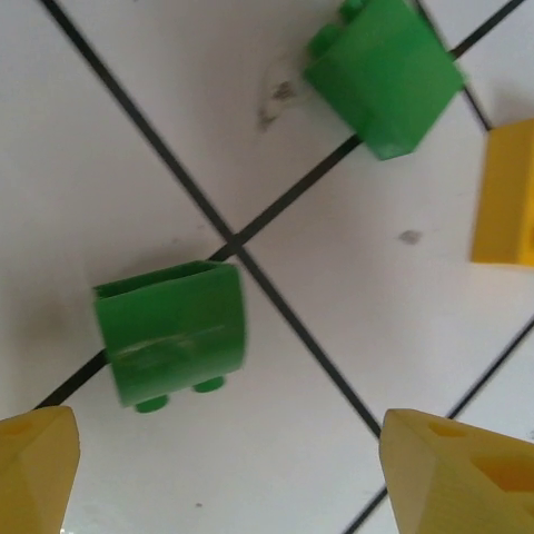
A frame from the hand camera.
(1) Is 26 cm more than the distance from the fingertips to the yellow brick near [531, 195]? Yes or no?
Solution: Yes.
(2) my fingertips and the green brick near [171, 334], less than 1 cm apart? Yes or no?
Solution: No.
